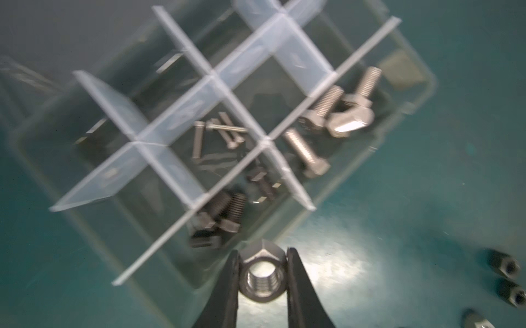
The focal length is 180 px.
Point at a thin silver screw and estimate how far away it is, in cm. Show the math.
Pixel: (200, 124)
Endpoints: (197, 158), (199, 121)
Size in pixels = √((199 - 197)² + (158 - 121)²) = 37 px
True size ≈ 3.5 cm
Depth = focal length × true size / size in pixels = 180 × 3.5 / 37 = 17.0 cm
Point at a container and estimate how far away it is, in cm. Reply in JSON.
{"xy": [112, 132], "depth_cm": 18.2}
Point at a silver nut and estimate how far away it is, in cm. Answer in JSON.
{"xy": [262, 288], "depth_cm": 7.1}
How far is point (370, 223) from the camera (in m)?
0.20
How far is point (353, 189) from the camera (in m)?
0.20
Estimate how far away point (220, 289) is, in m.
0.06
